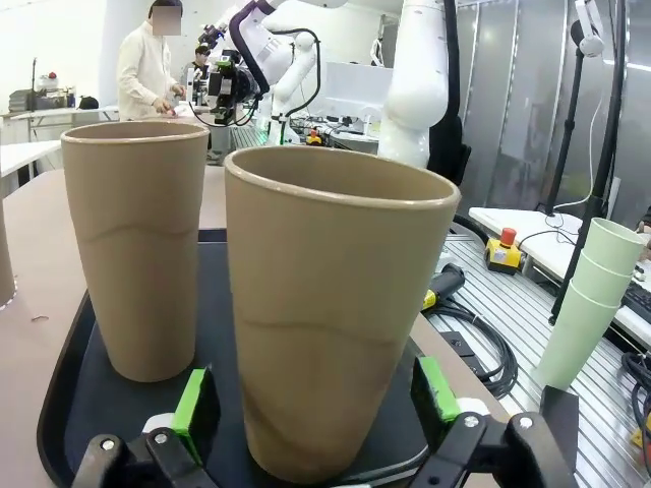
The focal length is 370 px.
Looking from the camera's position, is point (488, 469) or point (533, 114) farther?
point (533, 114)

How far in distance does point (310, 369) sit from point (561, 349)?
45.5cm

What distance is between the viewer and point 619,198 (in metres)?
1.790

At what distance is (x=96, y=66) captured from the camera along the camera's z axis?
2.903 meters

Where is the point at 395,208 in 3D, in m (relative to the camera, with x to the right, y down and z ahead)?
(0.021, -0.012, 0.100)

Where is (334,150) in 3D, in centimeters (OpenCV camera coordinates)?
(0.7, -4.7, 16.8)

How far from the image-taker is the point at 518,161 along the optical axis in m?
2.664

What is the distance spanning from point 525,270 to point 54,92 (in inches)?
167.34

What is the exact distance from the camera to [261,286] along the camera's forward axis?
0.392ft

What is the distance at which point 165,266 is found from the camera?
186mm

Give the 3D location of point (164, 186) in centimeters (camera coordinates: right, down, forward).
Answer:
(-7.5, -3.2, 16.6)

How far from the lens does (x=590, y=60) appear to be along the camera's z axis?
178.9cm

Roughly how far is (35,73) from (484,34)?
464.9cm

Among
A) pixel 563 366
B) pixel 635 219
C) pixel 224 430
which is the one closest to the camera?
pixel 224 430

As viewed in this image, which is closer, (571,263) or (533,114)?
(571,263)

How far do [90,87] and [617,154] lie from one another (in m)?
4.552

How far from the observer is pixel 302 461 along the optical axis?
0.156 metres

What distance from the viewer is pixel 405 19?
0.574 meters

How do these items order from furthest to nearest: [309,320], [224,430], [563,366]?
[563,366]
[224,430]
[309,320]

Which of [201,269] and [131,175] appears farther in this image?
[201,269]

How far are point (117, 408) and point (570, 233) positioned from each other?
45.42 inches

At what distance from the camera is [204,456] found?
0.348ft

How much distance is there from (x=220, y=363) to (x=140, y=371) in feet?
0.195
